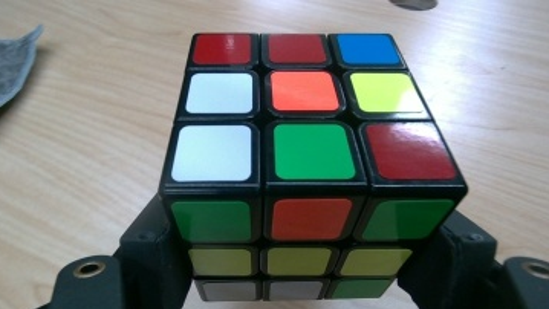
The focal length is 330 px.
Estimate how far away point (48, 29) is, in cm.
30.5
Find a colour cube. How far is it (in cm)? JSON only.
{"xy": [312, 185], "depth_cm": 6.2}
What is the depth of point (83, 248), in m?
0.17
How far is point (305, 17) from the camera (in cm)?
31.5
